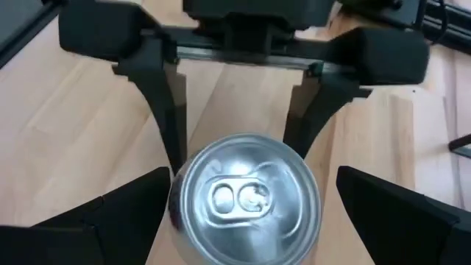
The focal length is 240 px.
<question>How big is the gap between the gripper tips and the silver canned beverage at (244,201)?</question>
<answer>roughly 0.023 m</answer>
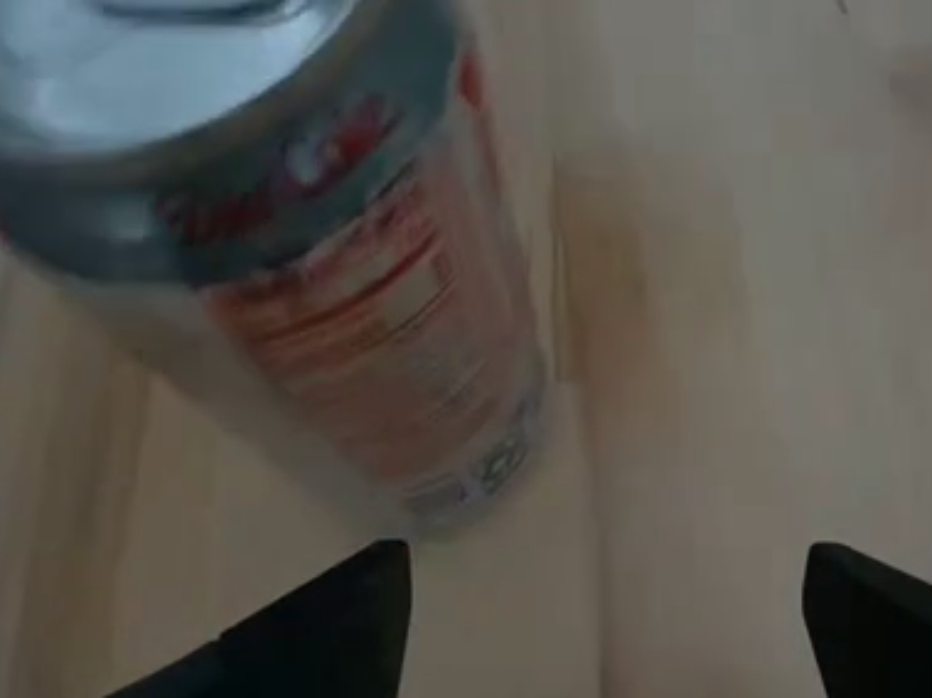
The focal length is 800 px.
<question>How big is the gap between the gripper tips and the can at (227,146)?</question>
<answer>roughly 0.071 m</answer>
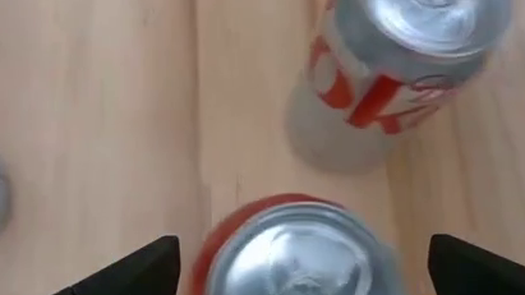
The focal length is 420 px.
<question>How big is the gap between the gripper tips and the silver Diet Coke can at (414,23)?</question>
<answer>roughly 0.086 m</answer>
